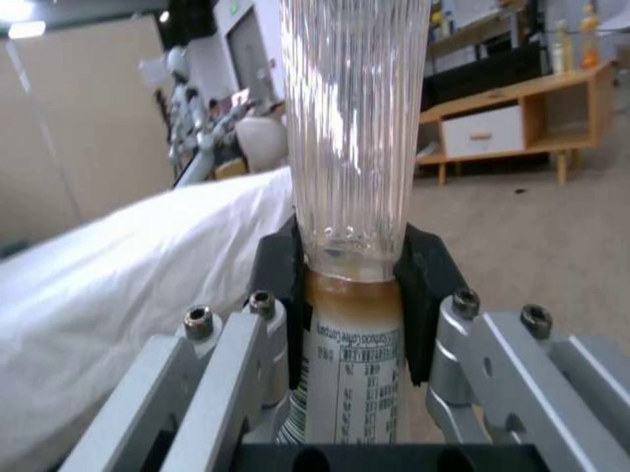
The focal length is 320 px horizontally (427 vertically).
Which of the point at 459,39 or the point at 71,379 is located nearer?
the point at 71,379

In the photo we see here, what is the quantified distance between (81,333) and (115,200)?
3483mm

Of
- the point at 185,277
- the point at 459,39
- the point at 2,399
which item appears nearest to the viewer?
the point at 2,399

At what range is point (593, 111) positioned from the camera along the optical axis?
146.6cm

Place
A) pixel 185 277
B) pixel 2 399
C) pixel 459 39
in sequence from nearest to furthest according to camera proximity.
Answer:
pixel 2 399 → pixel 185 277 → pixel 459 39

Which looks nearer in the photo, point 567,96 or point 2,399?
point 2,399

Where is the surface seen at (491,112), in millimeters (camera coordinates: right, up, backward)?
(962, 485, -1767)

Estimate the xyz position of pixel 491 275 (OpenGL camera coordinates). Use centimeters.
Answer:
(66.0, -13.1, -121.3)

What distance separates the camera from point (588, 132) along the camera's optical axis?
1.567m

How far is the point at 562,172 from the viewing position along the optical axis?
63.60 inches

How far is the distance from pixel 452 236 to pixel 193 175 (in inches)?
78.36

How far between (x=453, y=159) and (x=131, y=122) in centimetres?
334.3

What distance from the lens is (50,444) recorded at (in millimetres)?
529

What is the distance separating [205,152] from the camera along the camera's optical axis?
2.522m

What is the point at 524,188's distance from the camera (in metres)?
1.731

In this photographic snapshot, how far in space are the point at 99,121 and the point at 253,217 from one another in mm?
3487

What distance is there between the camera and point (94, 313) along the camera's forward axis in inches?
24.00

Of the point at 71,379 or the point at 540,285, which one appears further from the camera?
the point at 540,285

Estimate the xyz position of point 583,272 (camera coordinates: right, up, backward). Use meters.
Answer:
(0.882, -0.108, -1.062)

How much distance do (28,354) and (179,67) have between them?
90.34 inches

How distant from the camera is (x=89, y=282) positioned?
25.12 inches

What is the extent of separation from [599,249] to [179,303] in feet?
4.485

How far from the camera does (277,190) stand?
0.855 meters
